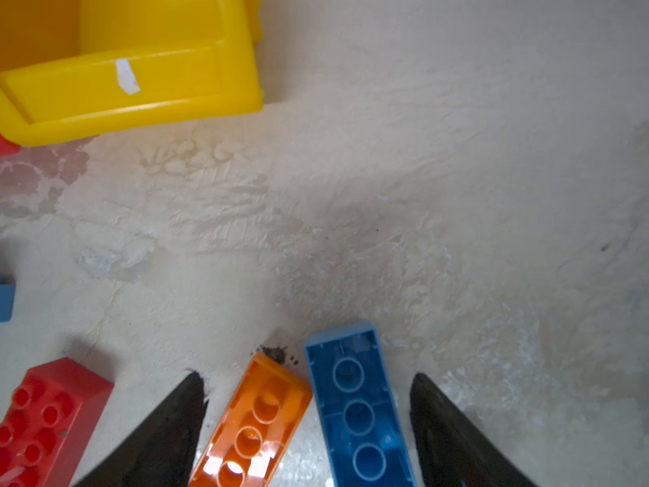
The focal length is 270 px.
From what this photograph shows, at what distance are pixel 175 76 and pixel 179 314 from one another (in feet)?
0.357

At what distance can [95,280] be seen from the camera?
0.145 m

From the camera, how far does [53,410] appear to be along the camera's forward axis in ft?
0.396

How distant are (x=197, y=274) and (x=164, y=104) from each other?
0.079m

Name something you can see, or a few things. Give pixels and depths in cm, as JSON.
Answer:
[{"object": "upturned blue brick", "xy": [360, 409], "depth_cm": 12.3}, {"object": "upturned orange brick", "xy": [255, 421], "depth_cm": 12.8}]

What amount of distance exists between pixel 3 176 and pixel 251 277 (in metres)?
0.165

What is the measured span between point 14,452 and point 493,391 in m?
0.230

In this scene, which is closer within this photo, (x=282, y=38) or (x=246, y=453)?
(x=246, y=453)

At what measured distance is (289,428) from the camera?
0.129m

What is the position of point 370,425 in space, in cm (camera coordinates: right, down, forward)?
(1.9, 7.3, 11.9)

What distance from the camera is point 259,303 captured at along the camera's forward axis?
0.473 ft

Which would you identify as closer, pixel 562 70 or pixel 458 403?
pixel 458 403

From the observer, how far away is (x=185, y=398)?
0.266 feet

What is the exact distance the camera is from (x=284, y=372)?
0.429 feet

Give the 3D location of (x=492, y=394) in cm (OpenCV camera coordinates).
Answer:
(8.1, 6.9, 14.0)

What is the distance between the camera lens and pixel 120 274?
146 mm

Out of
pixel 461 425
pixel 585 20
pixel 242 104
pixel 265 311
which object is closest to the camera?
pixel 461 425

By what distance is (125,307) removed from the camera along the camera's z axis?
14.4cm
